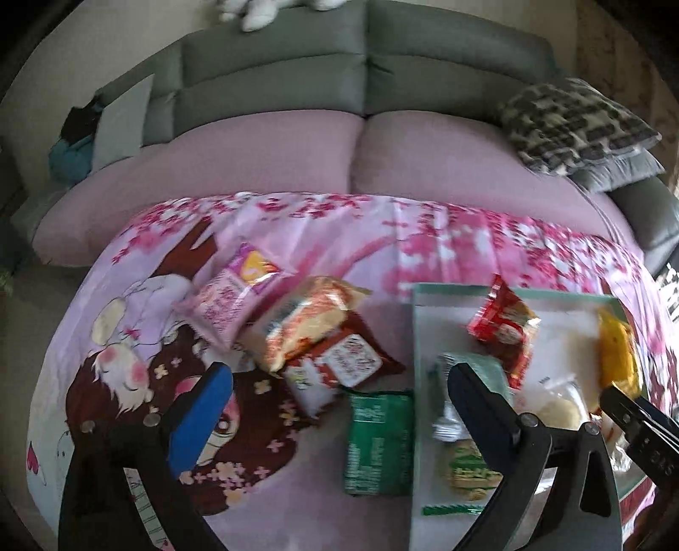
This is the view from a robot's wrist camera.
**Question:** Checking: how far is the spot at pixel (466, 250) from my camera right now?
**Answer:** about 265 mm

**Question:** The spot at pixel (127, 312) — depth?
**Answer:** about 222 mm

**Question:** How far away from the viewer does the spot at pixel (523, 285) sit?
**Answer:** about 231 mm

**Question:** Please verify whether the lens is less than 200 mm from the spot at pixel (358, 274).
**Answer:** no

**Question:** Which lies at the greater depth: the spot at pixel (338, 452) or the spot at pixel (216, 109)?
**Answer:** the spot at pixel (216, 109)

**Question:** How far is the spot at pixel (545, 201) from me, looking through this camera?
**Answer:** about 334 mm

